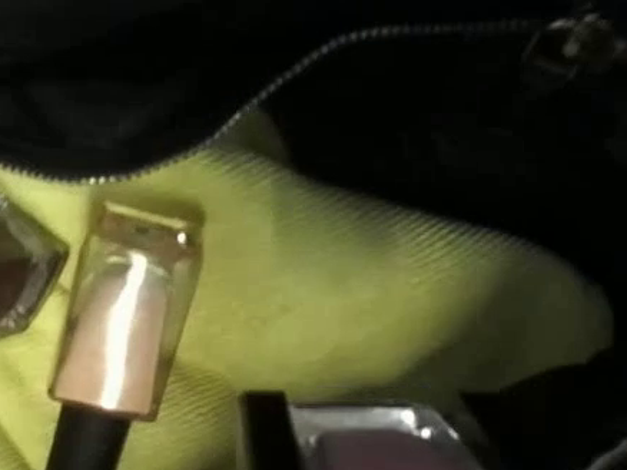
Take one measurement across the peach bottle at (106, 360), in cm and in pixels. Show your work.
Physical size ≈ 2.6 cm
Opposite edges: (59, 350), (168, 375)
Size in pixels = sqrt((168 - 59)^2 + (375 - 350)^2) = 112 px
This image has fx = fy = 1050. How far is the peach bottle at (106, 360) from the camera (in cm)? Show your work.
Distance from the camera = focal length * physical size / size in pixels = 1050 * 2.6 / 112 = 24.4 cm
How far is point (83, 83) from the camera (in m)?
0.219
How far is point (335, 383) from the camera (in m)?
0.260
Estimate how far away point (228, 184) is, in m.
0.241
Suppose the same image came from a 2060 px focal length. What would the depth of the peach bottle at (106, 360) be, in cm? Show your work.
Distance from the camera = focal length * physical size / size in pixels = 2060 * 2.6 / 112 = 47.8 cm
